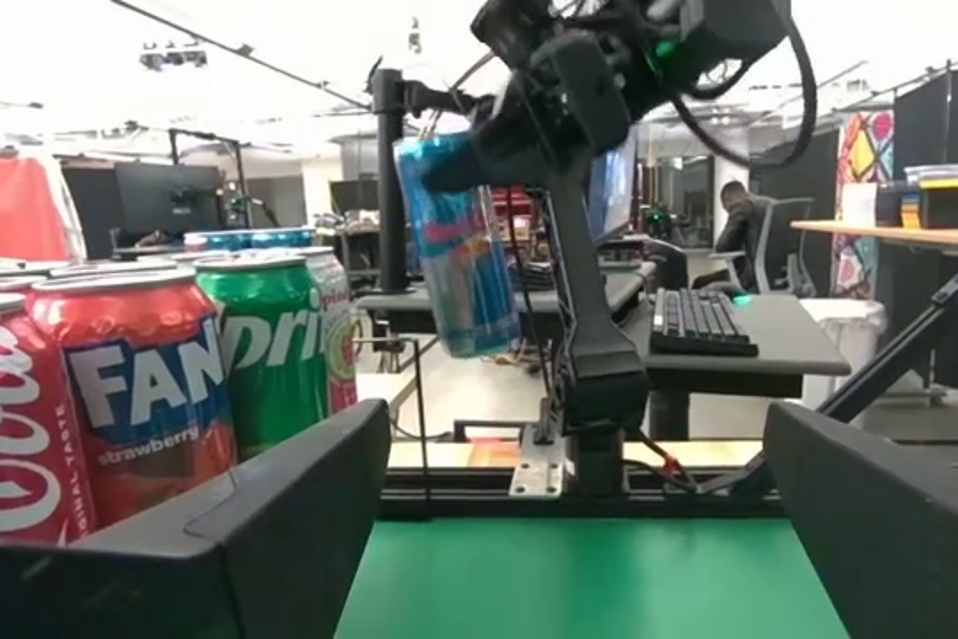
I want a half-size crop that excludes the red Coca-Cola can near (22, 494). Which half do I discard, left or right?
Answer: left
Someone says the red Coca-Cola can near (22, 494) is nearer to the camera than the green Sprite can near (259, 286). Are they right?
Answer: yes
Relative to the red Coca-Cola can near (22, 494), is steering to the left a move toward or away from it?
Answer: toward
